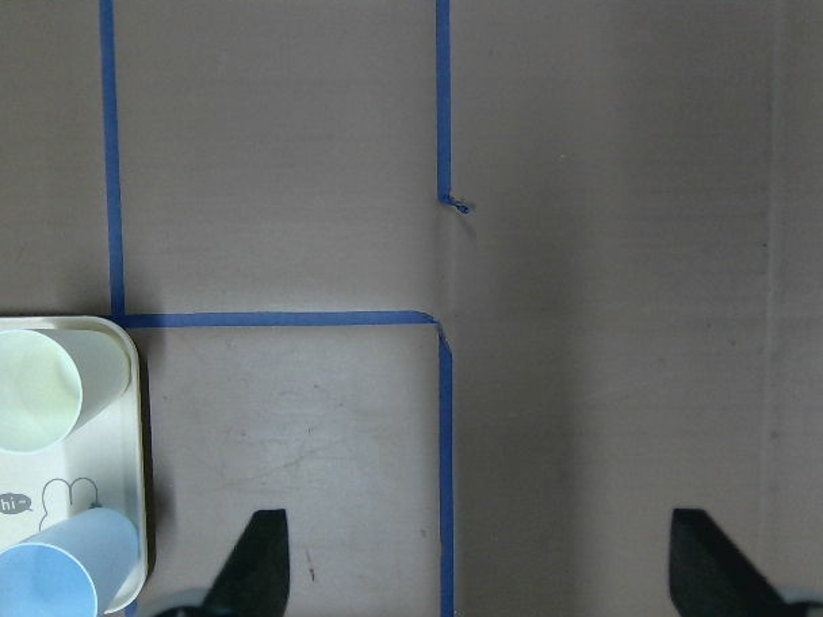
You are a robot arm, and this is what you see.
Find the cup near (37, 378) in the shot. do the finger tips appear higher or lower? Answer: lower
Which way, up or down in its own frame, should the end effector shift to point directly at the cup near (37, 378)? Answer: down
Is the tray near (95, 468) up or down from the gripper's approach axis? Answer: down
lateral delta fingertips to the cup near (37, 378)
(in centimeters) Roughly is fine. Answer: 31 to the left
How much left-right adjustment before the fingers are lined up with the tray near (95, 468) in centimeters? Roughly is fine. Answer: 27 to the left
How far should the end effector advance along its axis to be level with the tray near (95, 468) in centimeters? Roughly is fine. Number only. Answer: 30
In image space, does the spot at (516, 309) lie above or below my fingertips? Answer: above
